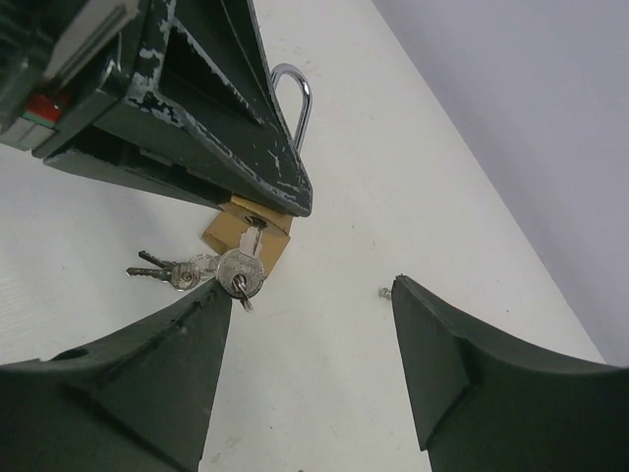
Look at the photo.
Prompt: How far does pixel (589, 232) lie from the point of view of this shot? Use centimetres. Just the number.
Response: 52.3

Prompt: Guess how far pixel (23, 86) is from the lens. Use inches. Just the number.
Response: 3.1

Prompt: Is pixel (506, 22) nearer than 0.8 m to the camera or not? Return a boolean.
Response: True

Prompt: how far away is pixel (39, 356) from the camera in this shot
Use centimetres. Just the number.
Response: 20.5

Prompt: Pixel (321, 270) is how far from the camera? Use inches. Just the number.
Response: 13.0

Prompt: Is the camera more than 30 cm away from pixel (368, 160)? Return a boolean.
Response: True

